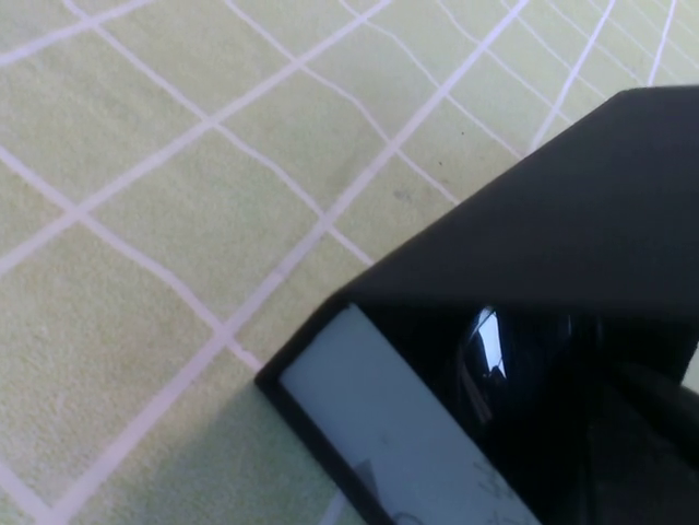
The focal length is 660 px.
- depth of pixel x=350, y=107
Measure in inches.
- about 7.9 inches
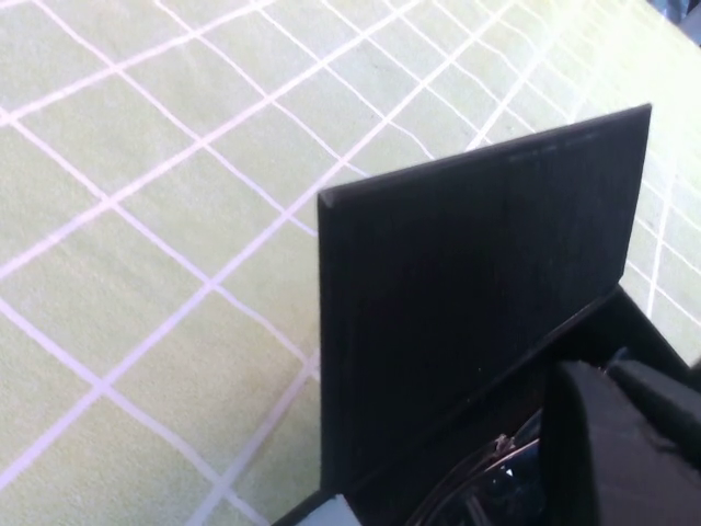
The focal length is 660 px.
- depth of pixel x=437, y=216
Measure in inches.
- about 5.2 inches
